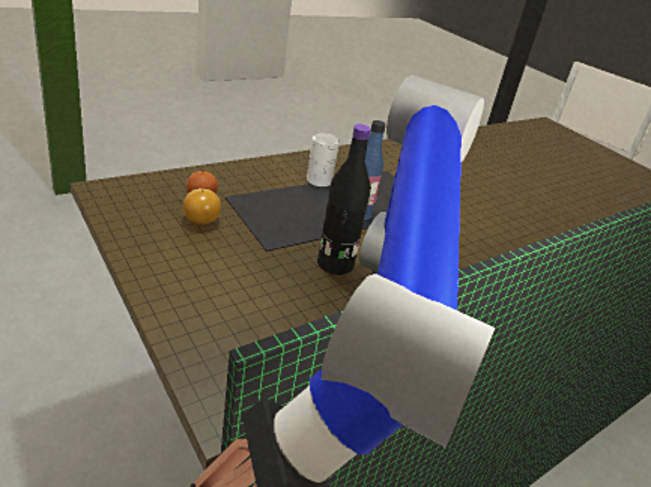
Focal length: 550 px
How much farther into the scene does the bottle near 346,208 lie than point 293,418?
About 0.577 m
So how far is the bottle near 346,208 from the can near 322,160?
About 0.342 m
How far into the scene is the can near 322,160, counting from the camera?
About 1.308 m
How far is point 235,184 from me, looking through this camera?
About 1.315 m
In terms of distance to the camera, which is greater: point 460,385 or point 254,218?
Point 254,218
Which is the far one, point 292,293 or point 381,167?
Point 381,167
